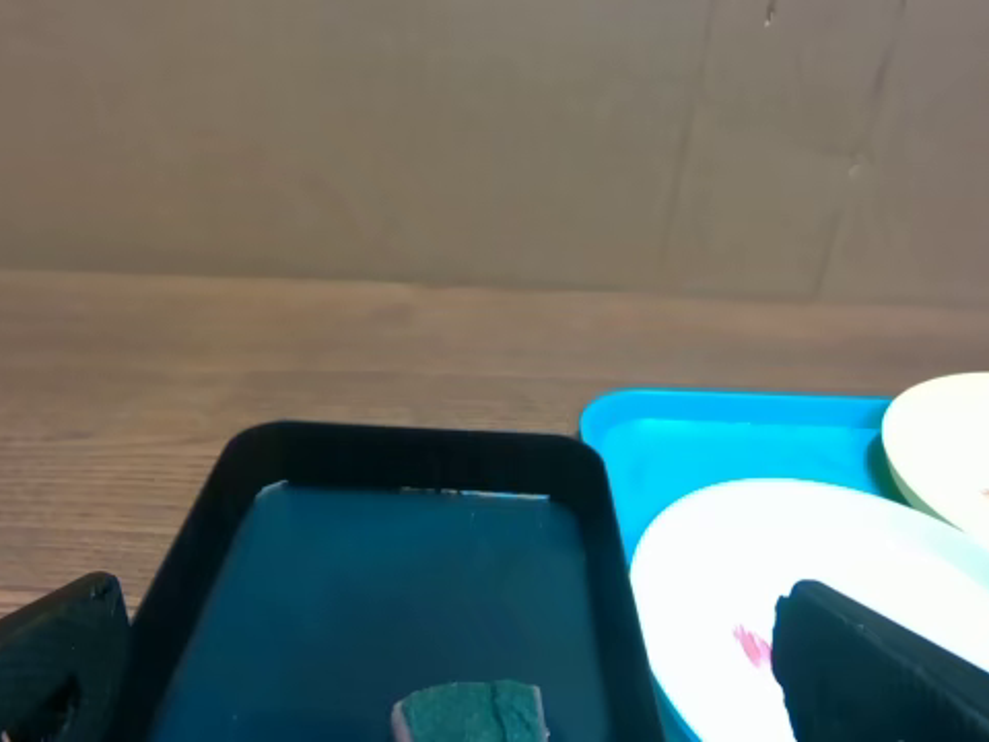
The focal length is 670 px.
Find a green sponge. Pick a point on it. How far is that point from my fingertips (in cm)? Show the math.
Where the fingertips would meet: pixel (448, 609), depth ≈ 9.5 cm
Green sponge: pixel (458, 712), depth ≈ 22.7 cm
Ahead = object depth - fingertip depth = 22.7 - 9.5 = 13.2 cm
Right of the fingertips ≈ 0.2 cm
Down from the fingertips ≈ 8.2 cm
Straight-line distance = √(ahead² + right² + down²) = √(13.2² + 0.2² + 8.2²) = 15.5 cm
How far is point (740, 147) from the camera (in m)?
0.55
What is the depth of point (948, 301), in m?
0.61
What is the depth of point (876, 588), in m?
0.30
